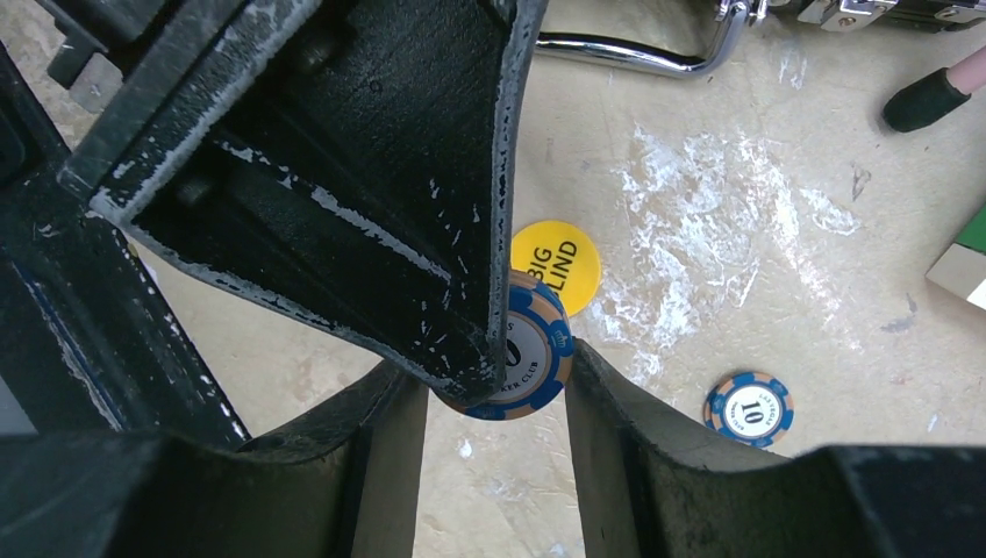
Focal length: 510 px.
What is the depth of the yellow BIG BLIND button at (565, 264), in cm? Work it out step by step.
Actual size: about 4.8 cm
Edge pixels: (522, 229), (597, 290)
Size in the image = sqrt((597 - 522)^2 + (290 - 229)^2) = 97 px
Distance = focal length * actual size / size in the image = 510 * 4.8 / 97 = 25.2 cm
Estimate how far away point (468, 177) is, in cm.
8.2
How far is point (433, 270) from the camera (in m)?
0.09
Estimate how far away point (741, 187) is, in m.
0.24
